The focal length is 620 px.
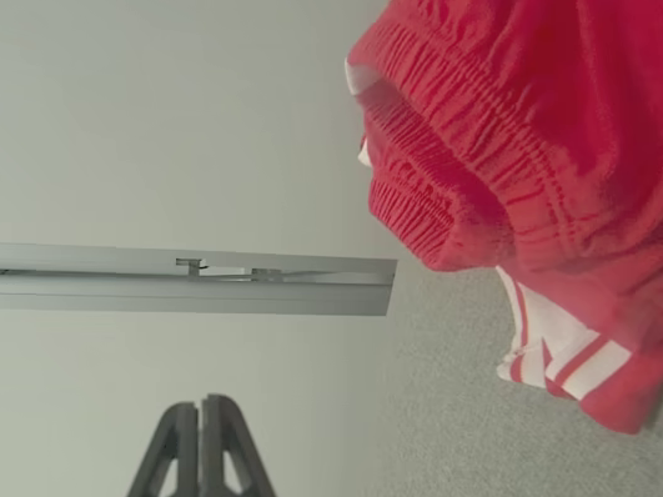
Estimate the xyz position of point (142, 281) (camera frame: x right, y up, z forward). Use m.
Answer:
(-0.215, -0.034, 0.687)

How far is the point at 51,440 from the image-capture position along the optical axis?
699mm

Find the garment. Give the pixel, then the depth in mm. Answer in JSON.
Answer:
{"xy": [594, 99], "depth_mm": 202}

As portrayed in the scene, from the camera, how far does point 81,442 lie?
0.707 meters

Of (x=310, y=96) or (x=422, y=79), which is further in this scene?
(x=310, y=96)

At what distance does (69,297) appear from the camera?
0.672 m

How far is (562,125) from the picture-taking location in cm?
20.1

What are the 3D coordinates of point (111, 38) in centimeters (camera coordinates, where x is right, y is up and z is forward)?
(-21.7, 20.9, 61.7)

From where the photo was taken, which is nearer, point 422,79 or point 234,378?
point 422,79

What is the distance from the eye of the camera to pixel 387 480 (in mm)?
366

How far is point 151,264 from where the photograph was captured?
68.4 centimetres

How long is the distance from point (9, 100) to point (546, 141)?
22.73 inches

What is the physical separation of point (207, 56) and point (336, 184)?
187 mm

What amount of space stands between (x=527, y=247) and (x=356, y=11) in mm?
499

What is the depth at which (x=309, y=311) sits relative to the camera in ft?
2.396

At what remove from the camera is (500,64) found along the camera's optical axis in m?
0.205

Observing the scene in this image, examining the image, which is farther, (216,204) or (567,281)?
(216,204)

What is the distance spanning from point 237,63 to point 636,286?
518 millimetres
